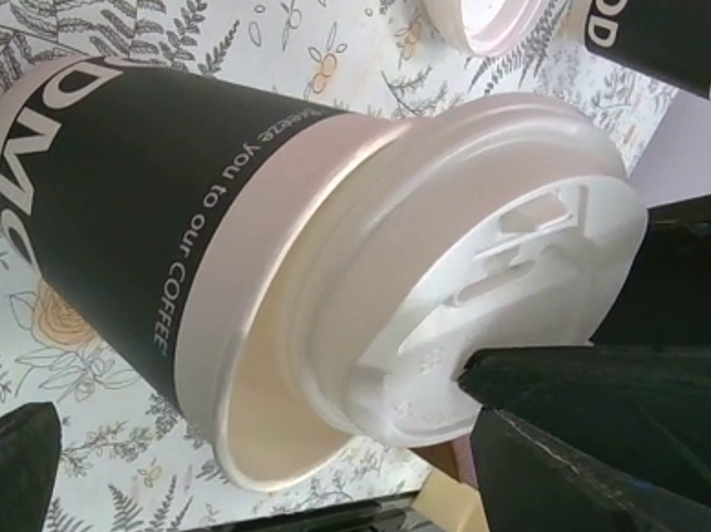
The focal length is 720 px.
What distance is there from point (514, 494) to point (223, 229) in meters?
0.069

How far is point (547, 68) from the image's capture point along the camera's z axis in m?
0.484

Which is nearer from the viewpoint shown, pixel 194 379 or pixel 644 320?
pixel 194 379

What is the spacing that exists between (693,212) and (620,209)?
50 mm

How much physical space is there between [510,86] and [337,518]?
0.332 meters

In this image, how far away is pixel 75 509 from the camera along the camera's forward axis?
0.279m

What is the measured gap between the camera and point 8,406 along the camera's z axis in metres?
0.228

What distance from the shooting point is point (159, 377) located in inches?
5.49

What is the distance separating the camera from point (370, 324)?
0.130 metres

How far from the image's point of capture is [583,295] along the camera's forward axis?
6.94 inches

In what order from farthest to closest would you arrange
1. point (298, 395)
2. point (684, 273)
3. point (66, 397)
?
point (66, 397), point (684, 273), point (298, 395)

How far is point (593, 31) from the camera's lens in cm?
46.9

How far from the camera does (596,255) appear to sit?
167mm

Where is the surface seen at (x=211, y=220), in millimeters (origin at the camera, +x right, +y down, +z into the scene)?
(-27, -8, 131)

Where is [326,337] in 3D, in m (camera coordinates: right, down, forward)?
(-0.006, 0.013, 0.132)

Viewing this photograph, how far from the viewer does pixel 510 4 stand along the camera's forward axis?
366 mm

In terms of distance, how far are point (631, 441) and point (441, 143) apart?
0.083 metres

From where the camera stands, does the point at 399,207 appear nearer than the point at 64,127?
Yes

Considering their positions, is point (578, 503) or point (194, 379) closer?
point (578, 503)

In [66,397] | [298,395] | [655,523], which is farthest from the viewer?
[66,397]

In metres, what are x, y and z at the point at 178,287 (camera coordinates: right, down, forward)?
(-0.033, 0.004, 0.130)

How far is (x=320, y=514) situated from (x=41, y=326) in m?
0.348

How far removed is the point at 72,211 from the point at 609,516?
4.73 inches
